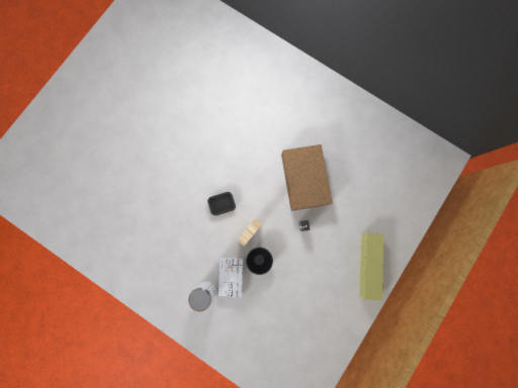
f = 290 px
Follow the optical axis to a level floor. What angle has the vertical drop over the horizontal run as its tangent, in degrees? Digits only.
82
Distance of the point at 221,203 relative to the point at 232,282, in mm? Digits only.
259
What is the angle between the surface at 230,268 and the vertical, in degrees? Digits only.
90
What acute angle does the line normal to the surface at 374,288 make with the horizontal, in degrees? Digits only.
90
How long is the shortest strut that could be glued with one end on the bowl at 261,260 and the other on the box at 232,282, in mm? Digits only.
13
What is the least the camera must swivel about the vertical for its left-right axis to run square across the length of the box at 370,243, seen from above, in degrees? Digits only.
1
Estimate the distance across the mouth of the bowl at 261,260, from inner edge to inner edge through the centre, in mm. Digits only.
80
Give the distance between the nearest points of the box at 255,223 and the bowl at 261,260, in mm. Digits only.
25
